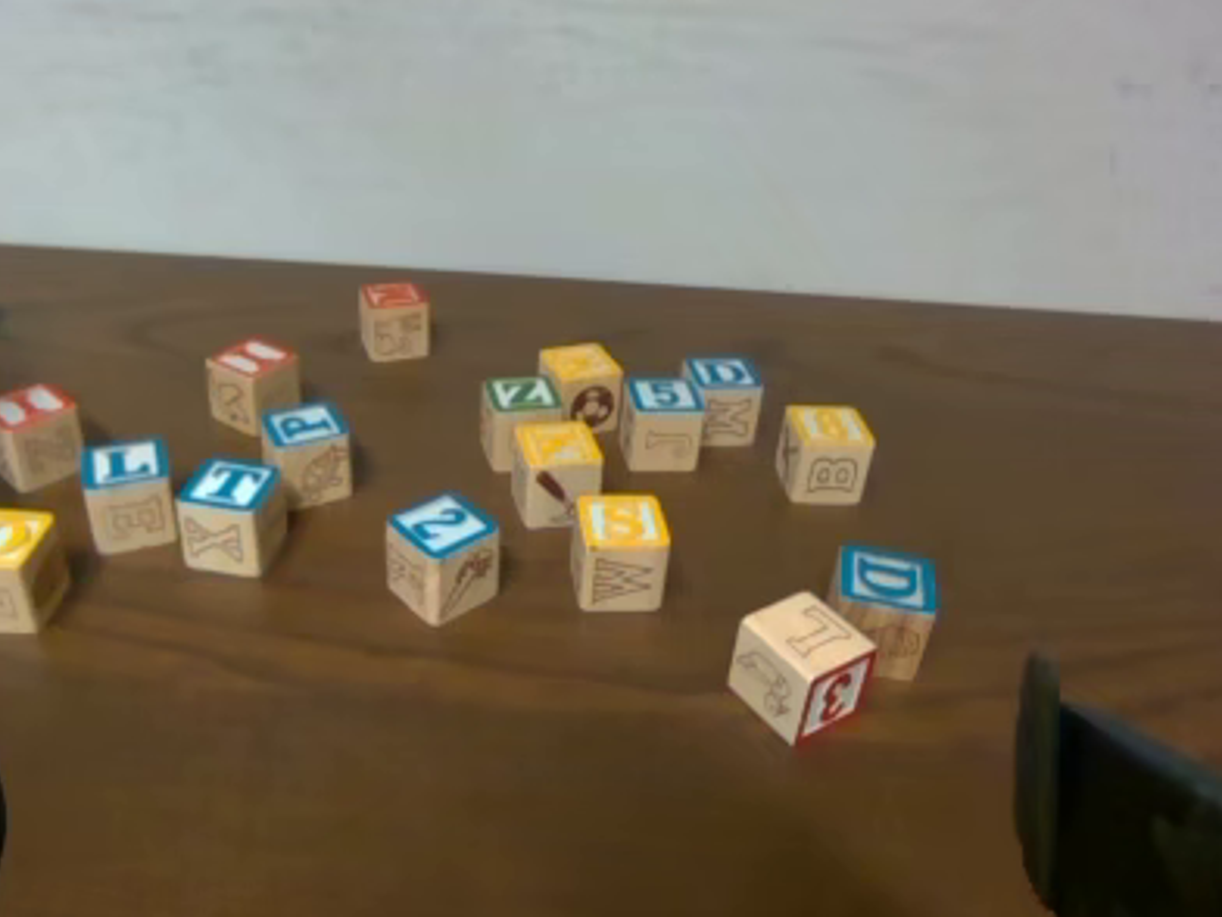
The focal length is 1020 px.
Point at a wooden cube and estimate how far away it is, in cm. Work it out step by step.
Location: (799, 675)
Edges: (751, 614), (850, 713)
Size in pixels = √((850 − 751)² + (713 − 614)²) = 140 px
True size ≈ 4.5 cm
Depth = focal length × true size ÷ size in pixels = 1020 × 4.5 ÷ 140 = 32.8 cm
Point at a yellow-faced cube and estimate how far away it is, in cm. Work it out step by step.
Location: (827, 435)
Edges: (826, 407), (826, 503)
Size in pixels = 503 − 407 = 96 px
True size ≈ 4.0 cm
Depth = focal length × true size ÷ size in pixels = 1020 × 4.0 ÷ 96 = 42.5 cm
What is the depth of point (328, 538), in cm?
39.3
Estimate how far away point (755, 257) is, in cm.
60.2
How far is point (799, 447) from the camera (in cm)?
41.0
